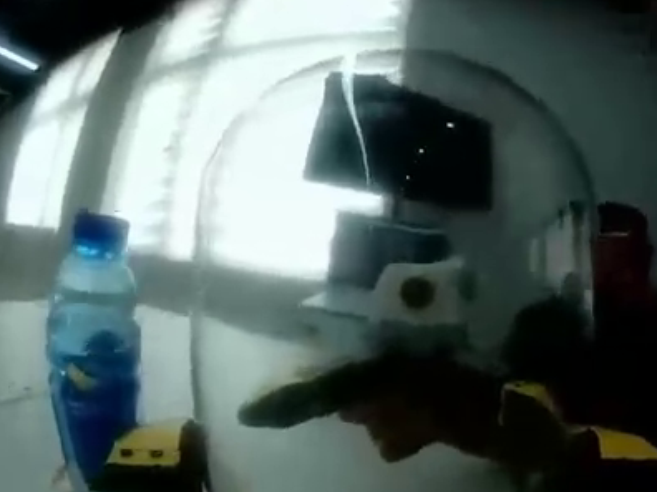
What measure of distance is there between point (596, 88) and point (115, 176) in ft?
8.850

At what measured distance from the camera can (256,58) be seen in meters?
1.704

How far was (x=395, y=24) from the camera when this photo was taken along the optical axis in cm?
143.3

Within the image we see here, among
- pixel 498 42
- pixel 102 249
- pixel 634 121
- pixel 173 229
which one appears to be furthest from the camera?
pixel 173 229

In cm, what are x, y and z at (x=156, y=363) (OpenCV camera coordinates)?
(-34.2, 21.5, 59.8)

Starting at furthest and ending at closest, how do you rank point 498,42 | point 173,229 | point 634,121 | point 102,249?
point 173,229, point 498,42, point 634,121, point 102,249

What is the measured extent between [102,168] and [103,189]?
19.6 cm

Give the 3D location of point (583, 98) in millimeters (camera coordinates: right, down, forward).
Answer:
(987, -637, 1055)

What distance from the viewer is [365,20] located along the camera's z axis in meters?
1.498

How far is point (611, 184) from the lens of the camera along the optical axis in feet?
3.184

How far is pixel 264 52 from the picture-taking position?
1.693m

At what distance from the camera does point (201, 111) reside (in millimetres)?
1779

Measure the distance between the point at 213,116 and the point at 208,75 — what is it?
0.340 meters

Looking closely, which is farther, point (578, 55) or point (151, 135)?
point (151, 135)

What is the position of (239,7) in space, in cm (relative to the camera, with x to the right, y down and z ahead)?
(-64.7, -155.4, 186.1)

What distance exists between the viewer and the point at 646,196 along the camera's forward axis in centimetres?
90.0

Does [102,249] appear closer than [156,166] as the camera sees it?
Yes

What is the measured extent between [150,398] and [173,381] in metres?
0.090

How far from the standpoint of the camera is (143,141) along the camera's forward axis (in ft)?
6.385

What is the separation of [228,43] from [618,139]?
2079 mm

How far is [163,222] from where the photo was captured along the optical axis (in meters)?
1.742

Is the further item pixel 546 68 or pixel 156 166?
pixel 156 166

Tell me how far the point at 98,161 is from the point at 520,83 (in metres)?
2.647
